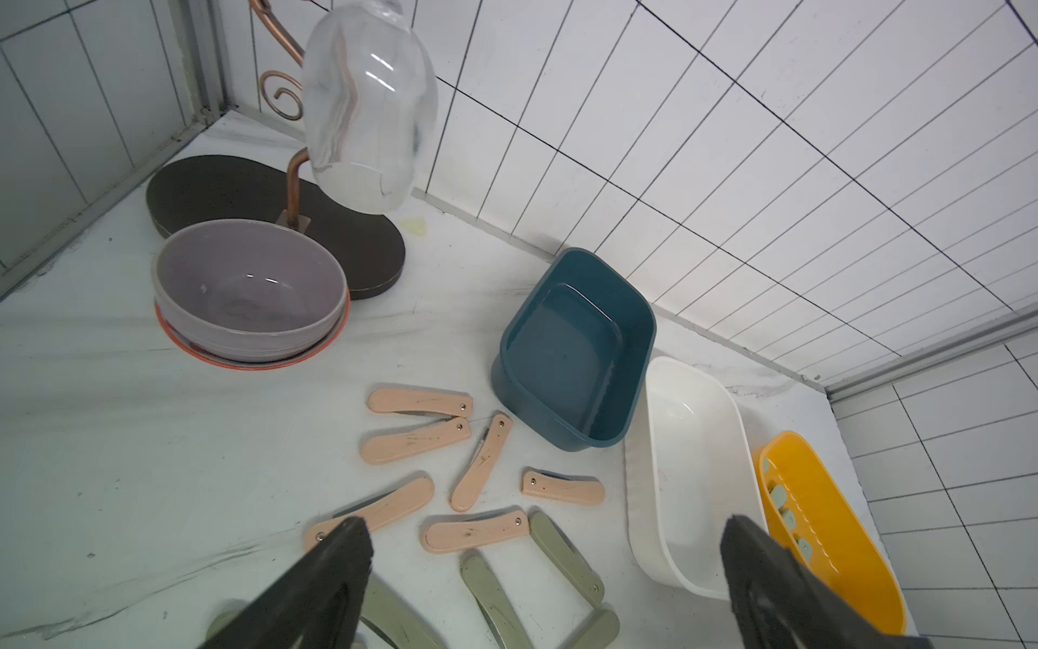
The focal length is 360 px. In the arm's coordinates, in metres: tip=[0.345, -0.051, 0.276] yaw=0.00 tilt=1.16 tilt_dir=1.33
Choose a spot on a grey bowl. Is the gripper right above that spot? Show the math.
Grey bowl: pixel (247, 293)
Going straight down, the gripper lands at: (372, 582)
Error right in the image ~ -0.150 m
Error up in the image ~ 0.181 m
Image right, in the arm's axes = (cos(yaw), sin(yaw)) = (cos(0.00), sin(0.00)) = (1.000, 0.000)
Image up, in the arm's axes = (-sin(yaw), cos(yaw)) = (0.000, 1.000)
Move = error right * image right + error up * image up = -0.150 * (1.000, 0.000) + 0.181 * (0.000, 1.000) = (-0.150, 0.181) m
Goal = tip + move = (0.345, -0.051) + (-0.150, 0.181) = (0.195, 0.130) m
Length of the move = sqrt((-0.150)**2 + 0.181**2) = 0.235 m
Lined up (within 0.02 m)? 0.235 >= 0.02, so no
